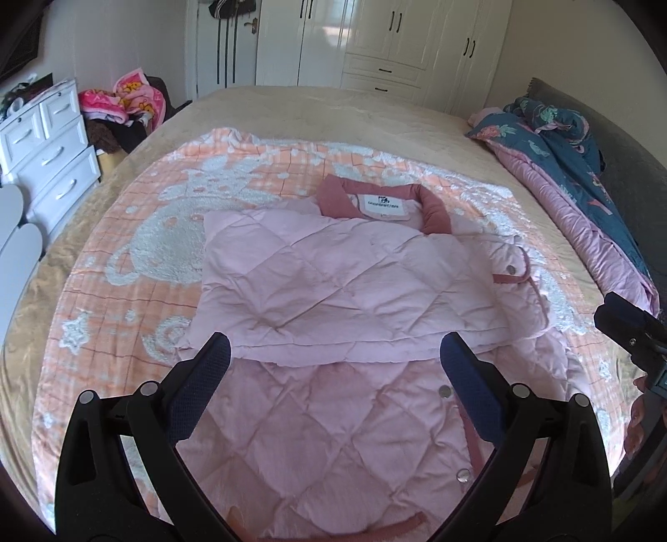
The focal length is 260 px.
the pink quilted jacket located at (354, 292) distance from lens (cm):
24.4
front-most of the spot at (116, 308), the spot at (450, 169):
spot at (116, 308)
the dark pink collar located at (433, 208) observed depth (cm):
42.1
